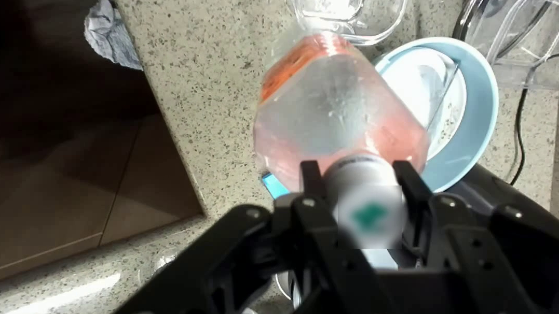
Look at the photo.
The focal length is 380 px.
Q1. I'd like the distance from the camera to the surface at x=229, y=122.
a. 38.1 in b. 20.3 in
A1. b.

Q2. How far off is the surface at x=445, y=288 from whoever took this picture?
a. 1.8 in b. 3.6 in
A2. b.

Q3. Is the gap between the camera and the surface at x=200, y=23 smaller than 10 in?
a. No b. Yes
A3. a.

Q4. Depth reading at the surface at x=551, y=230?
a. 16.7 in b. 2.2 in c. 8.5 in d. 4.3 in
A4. d.

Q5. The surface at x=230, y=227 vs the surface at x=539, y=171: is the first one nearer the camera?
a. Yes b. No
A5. a.

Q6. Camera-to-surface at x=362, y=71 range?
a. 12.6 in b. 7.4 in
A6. b.

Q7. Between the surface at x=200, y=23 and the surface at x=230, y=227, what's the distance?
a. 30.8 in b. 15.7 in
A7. b.

